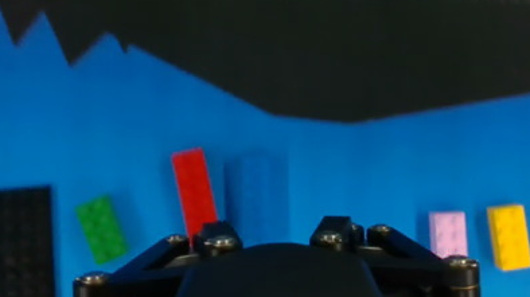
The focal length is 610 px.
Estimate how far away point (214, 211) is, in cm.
31.7
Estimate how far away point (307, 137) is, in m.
0.330
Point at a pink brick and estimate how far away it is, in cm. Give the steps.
Location: (448, 231)
Edges: (429, 234), (466, 234)
Span in pixels = 466 - 429 = 37 px
Physical span ≈ 1.9 cm
Distance from the camera = focal length × physical span / span in pixels = 610 × 1.9 / 37 = 31.3 cm
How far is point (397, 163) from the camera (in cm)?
33.3
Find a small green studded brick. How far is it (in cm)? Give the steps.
Location: (100, 227)
Edges: (91, 200), (113, 258)
Span in pixels = √((113 - 91)² + (258 - 200)²) = 62 px
Physical span ≈ 3.1 cm
Distance from the camera = focal length × physical span / span in pixels = 610 × 3.1 / 62 = 30.5 cm
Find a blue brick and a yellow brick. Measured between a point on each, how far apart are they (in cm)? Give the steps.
Blue brick: pixel (258, 192), depth ≈ 32.4 cm
Yellow brick: pixel (509, 235), depth ≈ 32.6 cm
Difference in the image plane ≈ 13.5 cm
Depth difference = 32.6 - 32.4 = 0.2 cm
Distance = √(difference in the image plane² + depth difference²) = √(13.5² + 0.2²) = 13.5 cm
